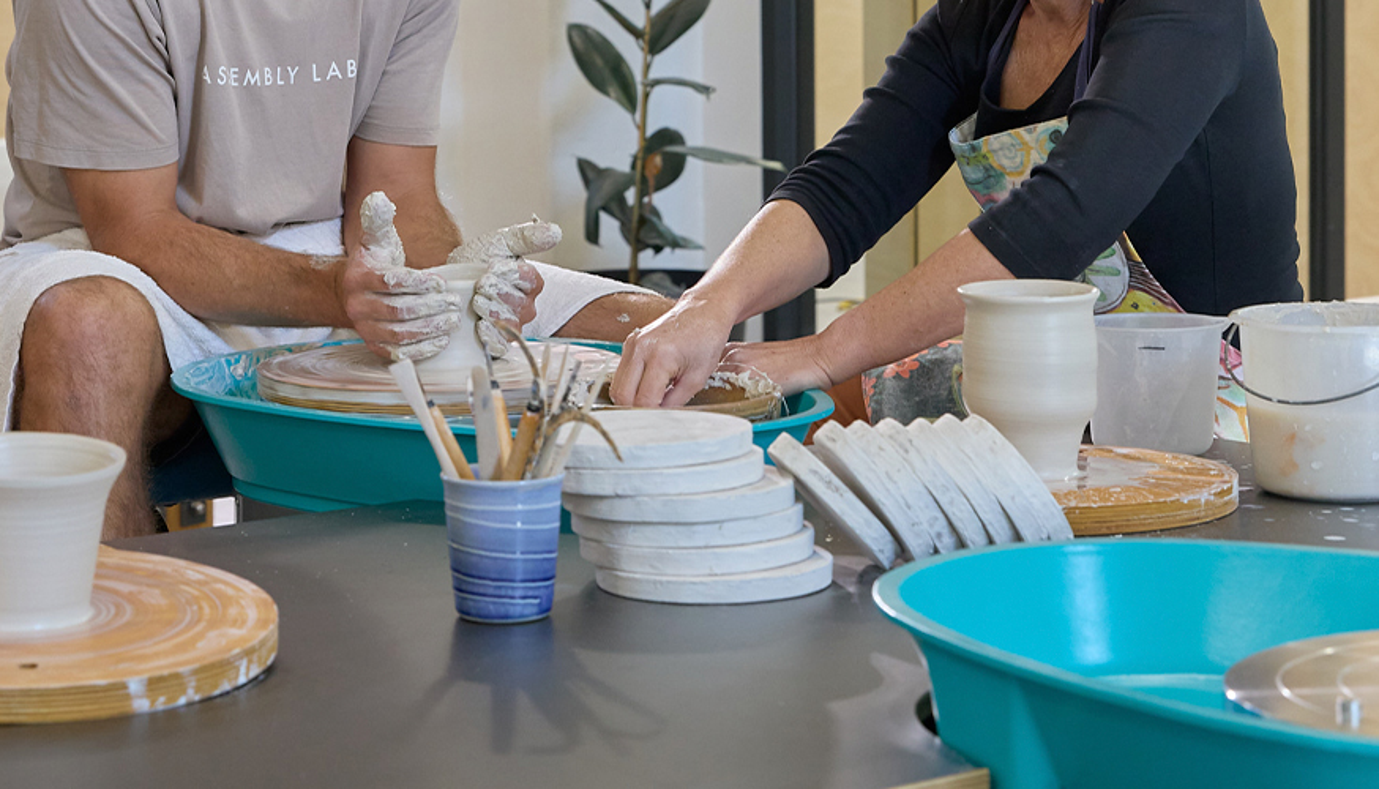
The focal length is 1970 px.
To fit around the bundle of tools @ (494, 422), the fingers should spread 0.4 ft.
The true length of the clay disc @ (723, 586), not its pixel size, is 0.5 ft.
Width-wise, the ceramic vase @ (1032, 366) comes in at 0.3 ft.
